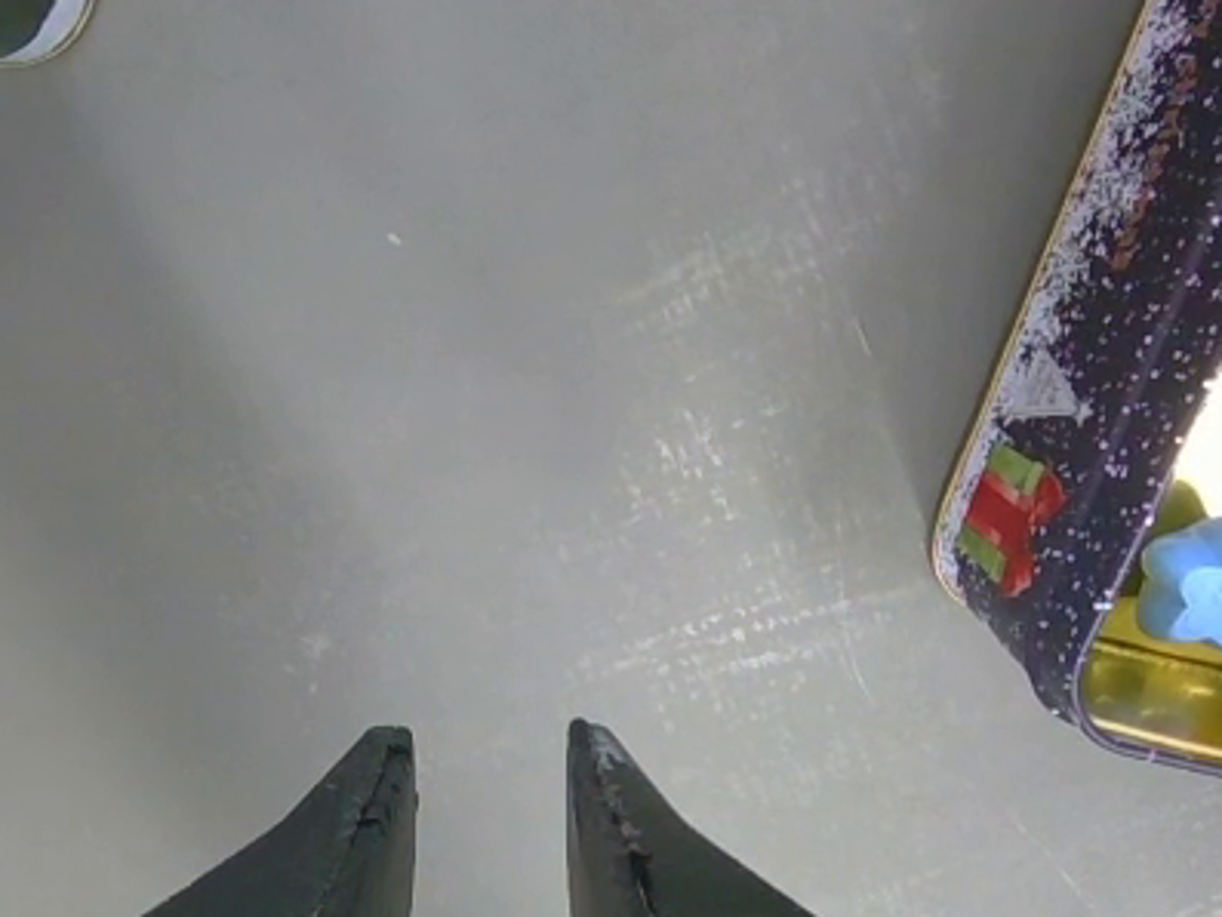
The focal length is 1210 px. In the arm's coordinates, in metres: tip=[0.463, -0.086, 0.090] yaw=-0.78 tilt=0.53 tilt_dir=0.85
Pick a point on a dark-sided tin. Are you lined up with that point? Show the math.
Dark-sided tin: pixel (1109, 386)
Spot straight below the gripper: (501, 577)
Gap right in the picture ≈ 0.084 m
Gap up in the picture ≈ 0.041 m
Picture right, in the arm's axes = (cos(yaw), sin(yaw)) = (cos(-0.78), sin(-0.78)) = (0.711, -0.703)
Picture up, in the arm's axes = (-sin(yaw), cos(yaw)) = (0.703, 0.711)
Move = gap right × picture right + gap up × picture up = 0.084 × (0.711, -0.703) + 0.041 × (0.703, 0.711) = (0.089, -0.030) m
Goal = tip + move = (0.463, -0.086) + (0.089, -0.030) = (0.552, -0.116) m
Distance to move = √(0.089² + (-0.030)²) = 0.094 m
Lined up (within 0.02 m)? 0.094 ≥ 0.02, so no
